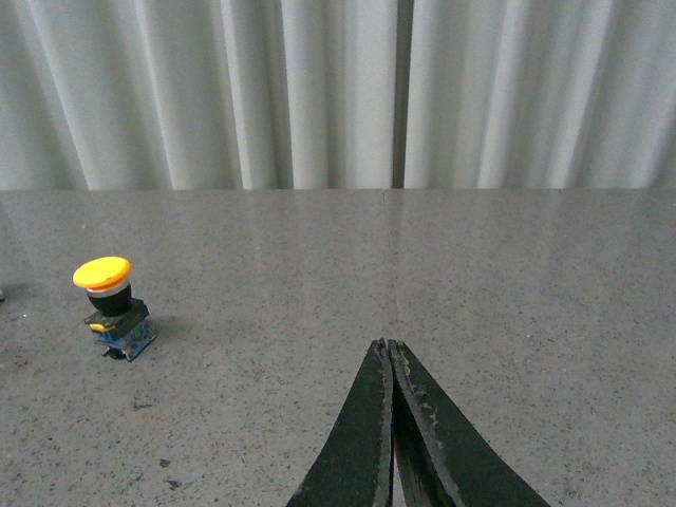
Is it the case that the spot at column 627, row 325 is closer to the camera than the spot at column 371, row 255? Reply YES or NO. -> YES
Is it the case that the spot at column 77, row 170 is closer to the camera than the spot at column 509, row 396? Reply YES or NO. -> NO
Is it the case that the spot at column 569, row 195 is closer to the camera than the spot at column 210, row 243? Reply YES or NO. -> NO
What depth would a depth sensor at the camera report for the spot at column 519, row 472? No need to be exact. Spell it out. -> twenty-five centimetres
